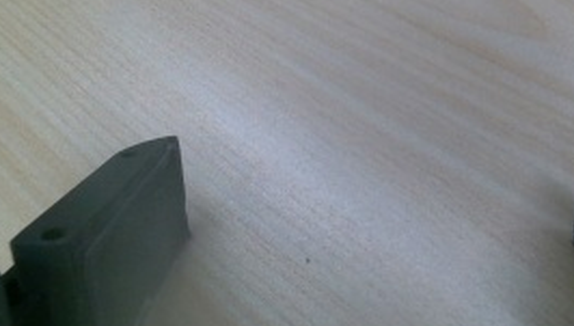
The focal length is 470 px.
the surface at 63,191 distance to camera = 11 centimetres
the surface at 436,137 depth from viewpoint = 11 centimetres
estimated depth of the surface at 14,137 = 12 centimetres
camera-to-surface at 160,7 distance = 13 centimetres
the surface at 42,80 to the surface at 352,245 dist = 9 centimetres
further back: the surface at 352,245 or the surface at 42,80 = the surface at 42,80
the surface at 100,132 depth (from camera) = 12 centimetres
